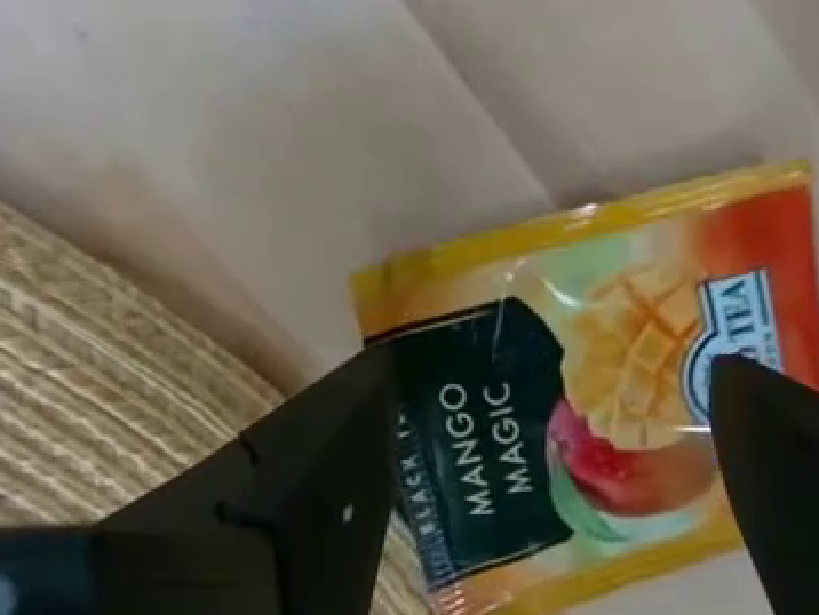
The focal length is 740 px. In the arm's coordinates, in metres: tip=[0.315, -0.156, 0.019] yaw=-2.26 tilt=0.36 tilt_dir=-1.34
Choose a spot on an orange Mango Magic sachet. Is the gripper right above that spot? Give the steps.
Orange Mango Magic sachet: pixel (561, 318)
Spot straight below the gripper: (541, 364)
Error right in the picture ≈ 0.003 m
Error up in the picture ≈ 0.007 m
Picture right, in the arm's axes = (cos(yaw), sin(yaw)) = (cos(-2.26), sin(-2.26)) = (-0.636, -0.772)
Picture up, in the arm's axes = (-sin(yaw), cos(yaw)) = (0.772, -0.636)
Move = error right * picture right + error up * picture up = 0.003 * (-0.636, -0.772) + 0.007 * (0.772, -0.636) = (0.003, -0.007) m
New position = tip + move = (0.315, -0.156) + (0.003, -0.007) = (0.318, -0.163) m
Distance to move = sqrt(0.003^2 + (-0.007)^2) = 0.008 m
Lined up (within 0.02 m)? 0.008 < 0.02, so yes
